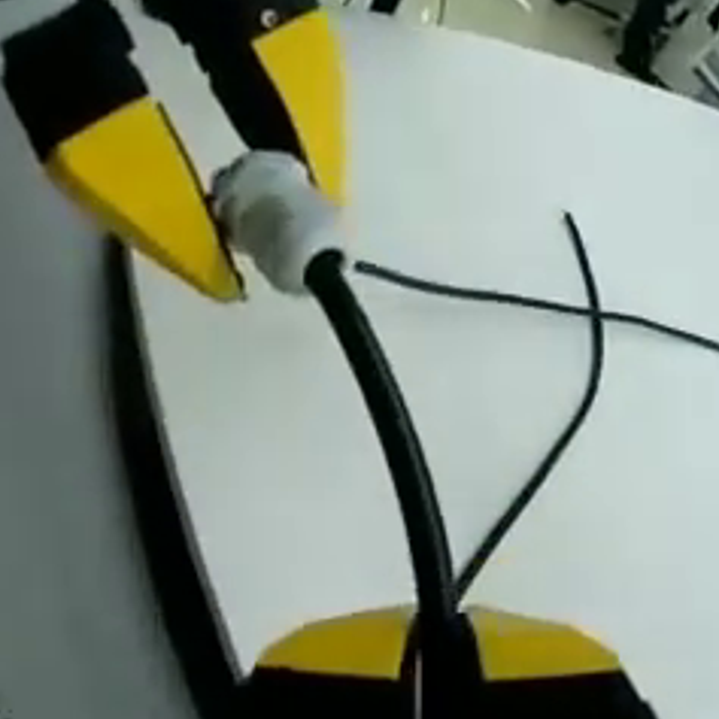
What width must the gripper clear to close on the gland at (277, 219)? Tell me briefly. From the image, the width of the gland at (277, 219) is estimated at 2.1 cm.
